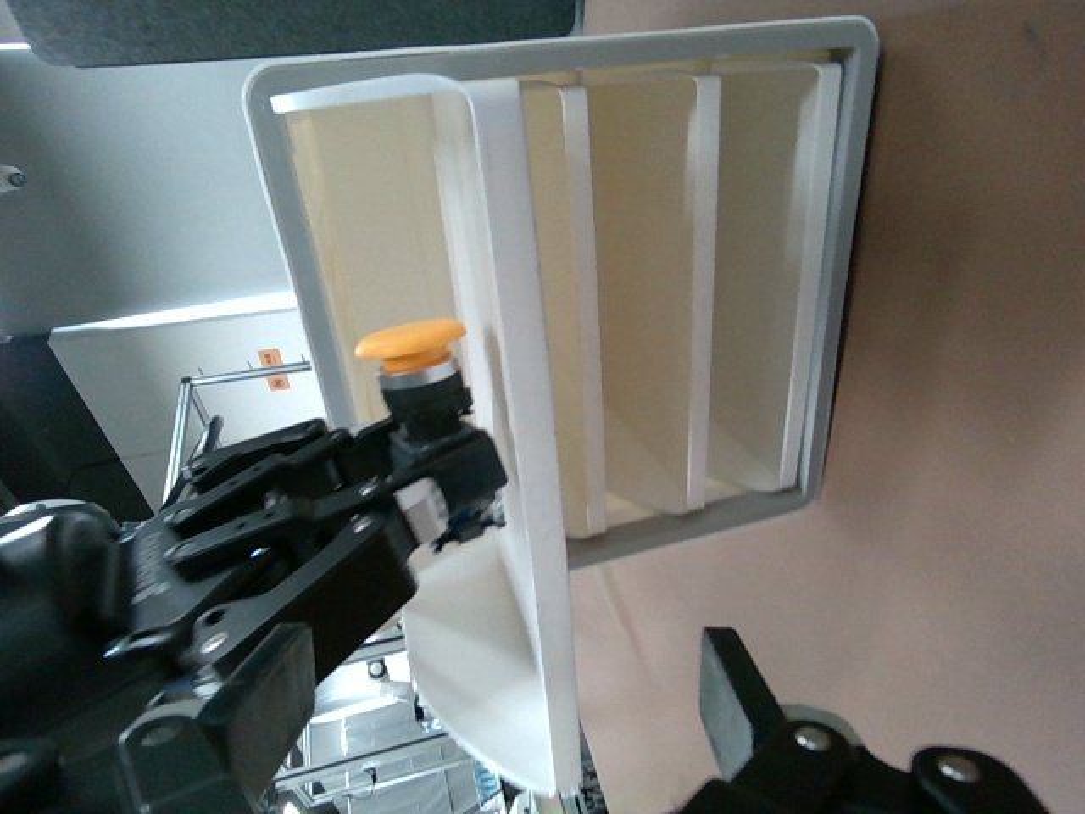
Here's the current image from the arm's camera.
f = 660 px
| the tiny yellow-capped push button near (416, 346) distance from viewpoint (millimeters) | 244 |
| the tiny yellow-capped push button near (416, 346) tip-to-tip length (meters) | 0.037 |
